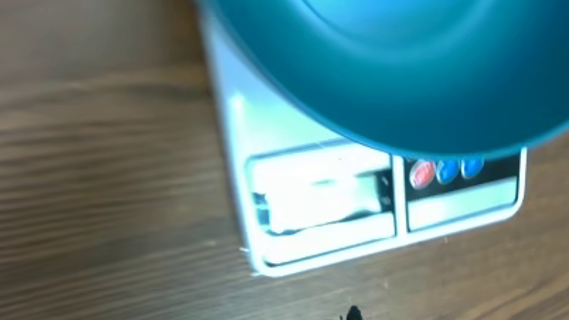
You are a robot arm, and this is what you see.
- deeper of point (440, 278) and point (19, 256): point (440, 278)
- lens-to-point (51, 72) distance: 8.1 inches
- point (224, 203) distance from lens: 8.9 inches
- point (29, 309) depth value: 8.6 inches
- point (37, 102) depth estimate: 8.1 inches
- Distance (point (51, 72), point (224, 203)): 3.5 inches
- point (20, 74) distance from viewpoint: 8.0 inches
